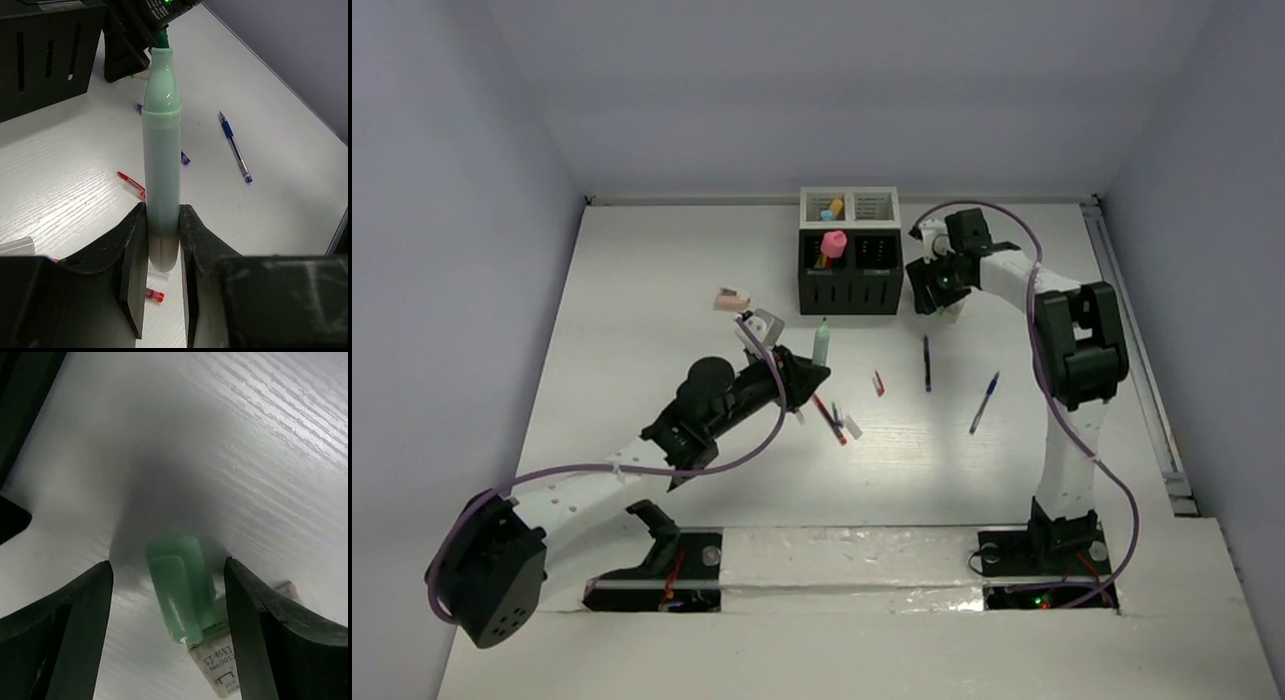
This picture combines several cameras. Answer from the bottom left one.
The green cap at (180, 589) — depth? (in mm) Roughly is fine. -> around 142 mm
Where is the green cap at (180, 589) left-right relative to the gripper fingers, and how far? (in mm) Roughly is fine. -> right by 5 mm
